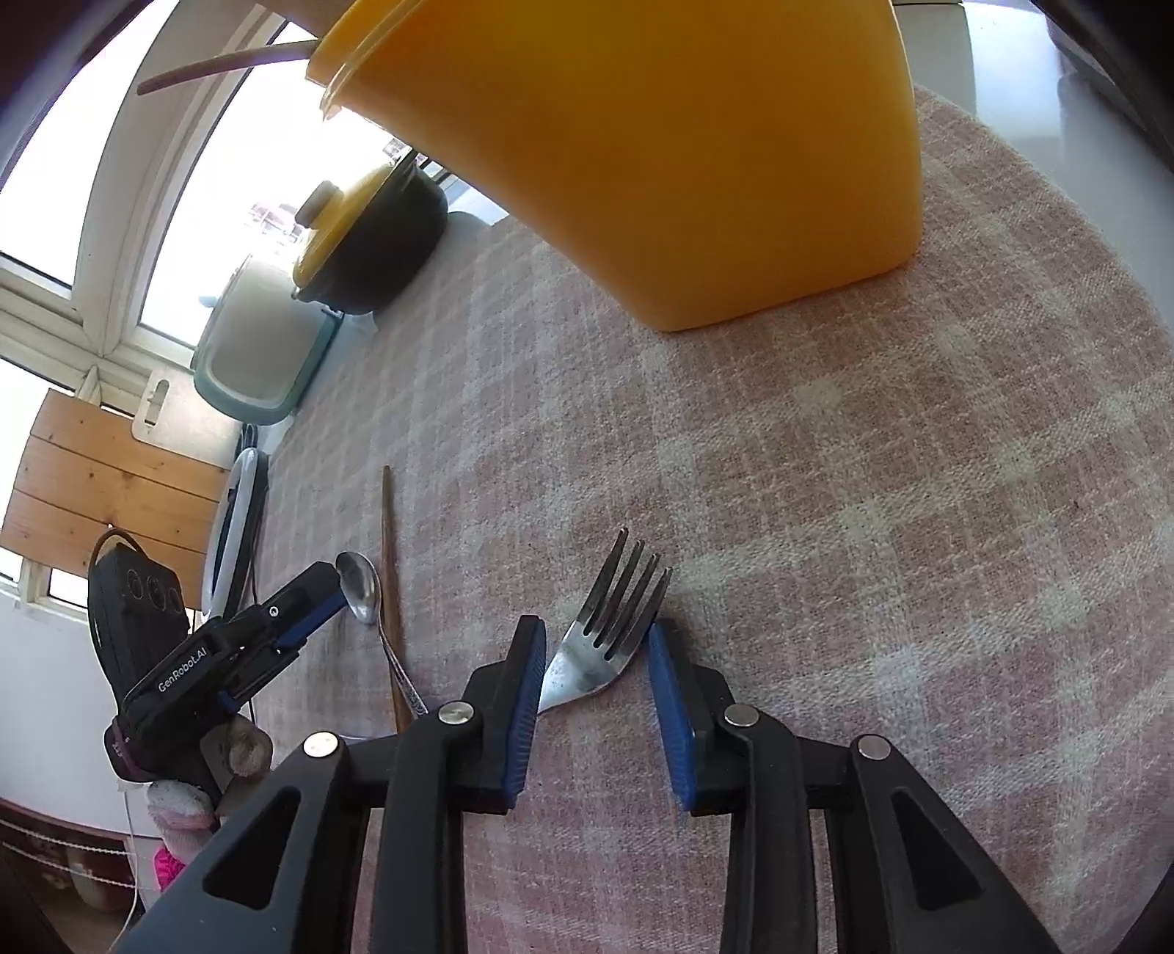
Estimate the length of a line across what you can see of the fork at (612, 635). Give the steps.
Actual size ≈ 2.1 cm
Edges: (577, 617), (637, 649)
Size in the image = √((637 − 577)² + (649 − 617)²) = 68 px
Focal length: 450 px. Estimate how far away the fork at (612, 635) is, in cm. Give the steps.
Distance from the camera = focal length × actual size ÷ size in the image = 450 × 2.1 ÷ 68 = 13.9 cm
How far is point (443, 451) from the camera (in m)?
0.213
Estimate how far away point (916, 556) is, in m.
0.090
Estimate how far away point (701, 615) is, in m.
0.119
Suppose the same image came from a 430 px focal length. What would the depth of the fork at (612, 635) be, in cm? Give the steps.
Distance from the camera = focal length × actual size ÷ size in the image = 430 × 2.1 ÷ 68 = 13.3 cm
